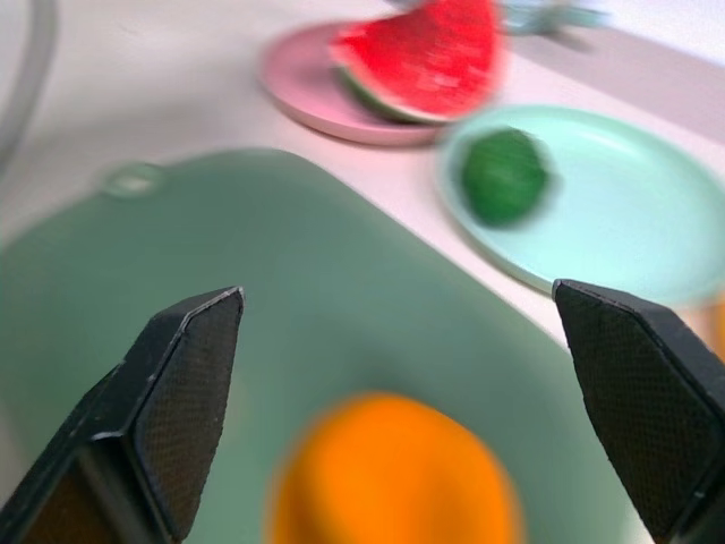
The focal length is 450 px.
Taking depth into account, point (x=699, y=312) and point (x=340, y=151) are two hundred forty-six millimetres apart.
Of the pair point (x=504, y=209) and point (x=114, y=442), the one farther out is point (x=504, y=209).
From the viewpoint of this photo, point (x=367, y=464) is one hundred nineteen millimetres away.
